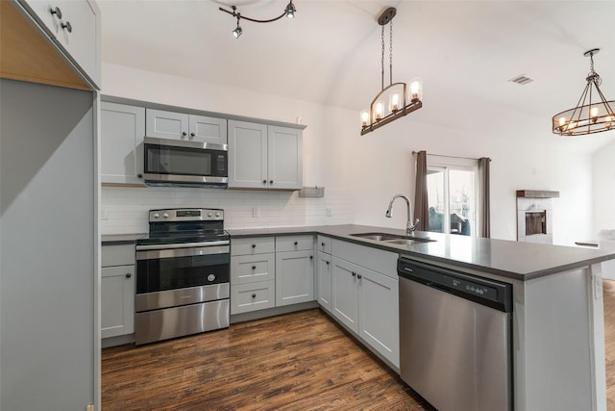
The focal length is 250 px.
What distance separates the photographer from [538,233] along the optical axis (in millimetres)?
5652

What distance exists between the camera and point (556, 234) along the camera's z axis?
595 cm

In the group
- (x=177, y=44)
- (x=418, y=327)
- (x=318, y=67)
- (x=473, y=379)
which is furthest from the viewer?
(x=318, y=67)

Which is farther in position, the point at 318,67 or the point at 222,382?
the point at 318,67

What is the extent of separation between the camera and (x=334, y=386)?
1680 millimetres

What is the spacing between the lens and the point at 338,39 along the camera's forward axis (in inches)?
103

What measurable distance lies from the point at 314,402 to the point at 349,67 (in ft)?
11.0

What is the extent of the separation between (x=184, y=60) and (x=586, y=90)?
5103mm

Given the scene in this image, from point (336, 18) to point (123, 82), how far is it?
2322 mm

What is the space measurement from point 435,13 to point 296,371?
3.26 metres

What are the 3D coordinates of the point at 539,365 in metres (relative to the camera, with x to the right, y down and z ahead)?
(1.03, 0.71, 1.10)

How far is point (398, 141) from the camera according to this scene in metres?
4.13

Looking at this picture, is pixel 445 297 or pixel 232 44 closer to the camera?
pixel 445 297

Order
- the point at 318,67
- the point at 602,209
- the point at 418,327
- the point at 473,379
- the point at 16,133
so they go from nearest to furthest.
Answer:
the point at 16,133, the point at 473,379, the point at 418,327, the point at 318,67, the point at 602,209

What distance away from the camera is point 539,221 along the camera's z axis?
18.8 feet

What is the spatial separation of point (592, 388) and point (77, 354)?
2.50 m

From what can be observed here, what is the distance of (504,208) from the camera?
17.0 feet

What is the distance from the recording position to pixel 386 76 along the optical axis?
3.21 meters

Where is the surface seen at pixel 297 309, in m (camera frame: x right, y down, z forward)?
(-0.12, 1.21, 2.90)

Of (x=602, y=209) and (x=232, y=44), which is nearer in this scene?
(x=232, y=44)

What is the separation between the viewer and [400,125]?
13.6ft

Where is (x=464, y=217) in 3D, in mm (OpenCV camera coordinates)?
(3074, 226, 4855)

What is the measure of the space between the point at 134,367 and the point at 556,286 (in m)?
2.75
